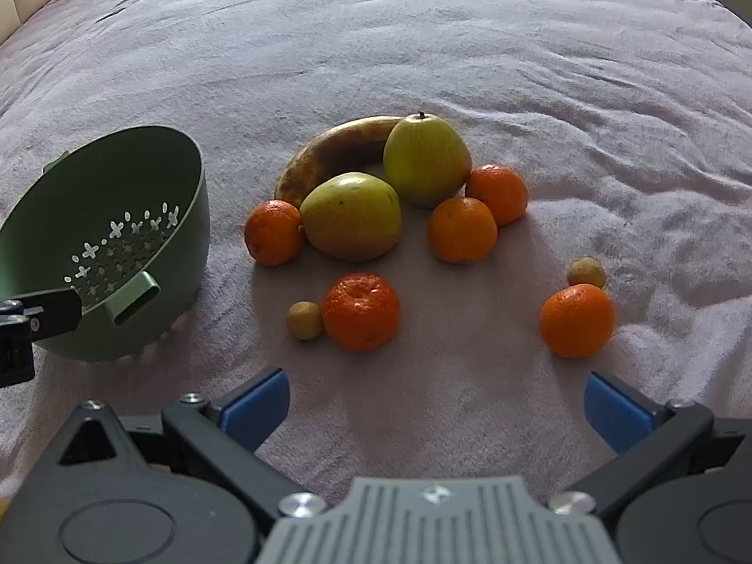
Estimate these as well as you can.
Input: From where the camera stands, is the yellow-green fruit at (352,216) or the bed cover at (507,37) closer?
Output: yellow-green fruit
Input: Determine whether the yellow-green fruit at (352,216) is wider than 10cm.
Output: No
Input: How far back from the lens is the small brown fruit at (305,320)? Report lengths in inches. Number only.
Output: 10.7
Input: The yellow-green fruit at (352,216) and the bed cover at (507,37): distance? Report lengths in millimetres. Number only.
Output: 366
